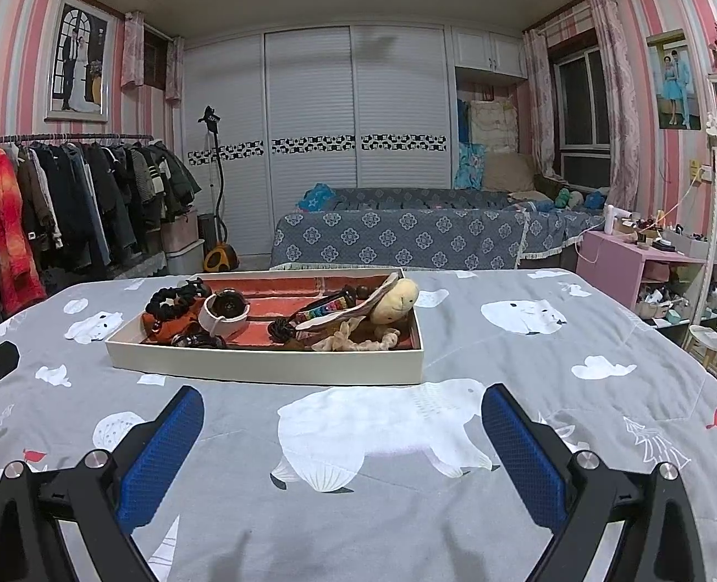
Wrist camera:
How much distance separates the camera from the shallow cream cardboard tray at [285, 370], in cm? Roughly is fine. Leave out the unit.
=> 28
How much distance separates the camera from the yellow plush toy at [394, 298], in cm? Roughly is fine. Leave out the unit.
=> 33
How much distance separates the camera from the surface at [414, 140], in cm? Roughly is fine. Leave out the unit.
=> 328
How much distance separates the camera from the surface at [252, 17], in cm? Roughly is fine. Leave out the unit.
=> 256
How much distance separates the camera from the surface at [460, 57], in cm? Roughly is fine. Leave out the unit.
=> 290
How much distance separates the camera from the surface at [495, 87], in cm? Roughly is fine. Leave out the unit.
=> 321
